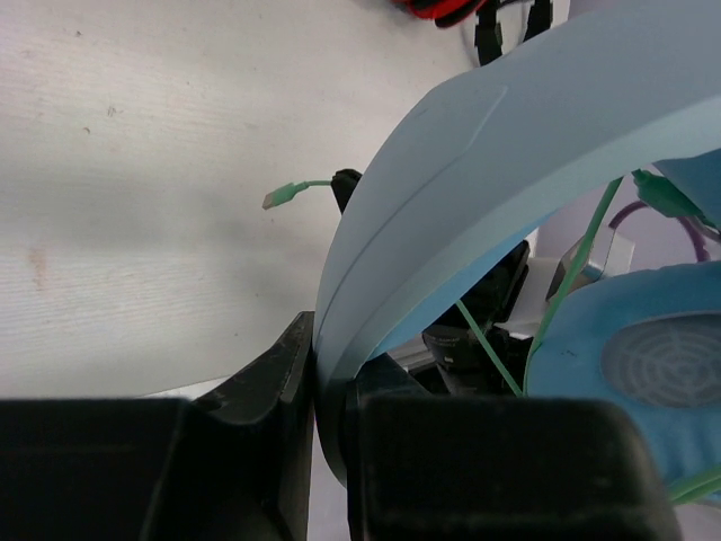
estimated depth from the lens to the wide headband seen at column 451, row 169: 79 mm
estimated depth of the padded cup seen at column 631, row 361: 168 mm
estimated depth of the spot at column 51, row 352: 287 mm
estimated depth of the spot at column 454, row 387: 338 mm
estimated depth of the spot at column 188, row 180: 327 mm
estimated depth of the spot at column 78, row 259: 288 mm
